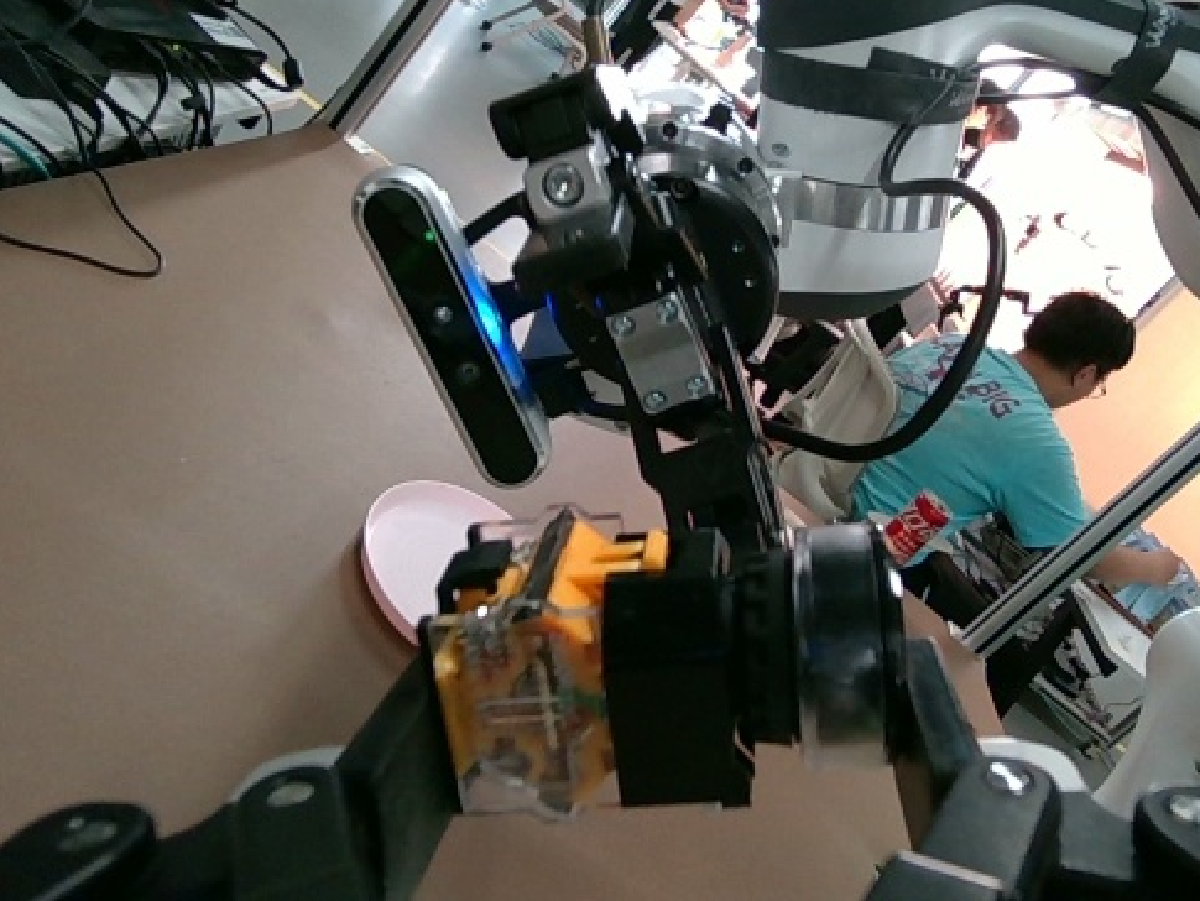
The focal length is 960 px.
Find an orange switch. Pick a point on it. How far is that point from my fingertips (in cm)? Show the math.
Where the fingertips would meet: at (682, 680), depth ≈ 16.4 cm
Orange switch: at (520, 681), depth ≈ 13.1 cm
Ahead = object depth - fingertip depth = 13.1 - 16.4 = -3.3 cm
Right of the fingertips ≈ -2.0 cm
Down from the fingertips ≈ -1.2 cm
Total distance = sqrt(ahead^2 + right^2 + down^2) = sqrt((-3.3)^2 + (-2.0)^2 + (-1.2)^2) = 4.0 cm
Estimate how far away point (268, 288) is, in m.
0.917
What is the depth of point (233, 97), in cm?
116.7
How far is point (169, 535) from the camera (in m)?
0.621
